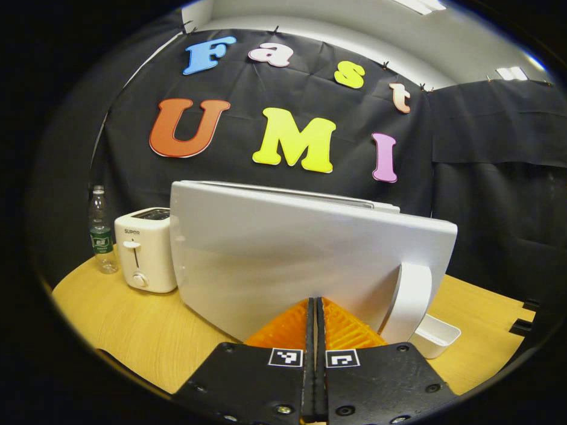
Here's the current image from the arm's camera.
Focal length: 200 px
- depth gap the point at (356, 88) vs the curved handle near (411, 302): 682 millimetres
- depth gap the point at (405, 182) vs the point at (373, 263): 737 millimetres
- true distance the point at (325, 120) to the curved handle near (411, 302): 864 millimetres
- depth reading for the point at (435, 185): 861 millimetres
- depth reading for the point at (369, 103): 795 millimetres
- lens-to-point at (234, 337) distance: 222 millimetres
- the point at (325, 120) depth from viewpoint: 759 millimetres
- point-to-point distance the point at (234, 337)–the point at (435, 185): 1218 millimetres
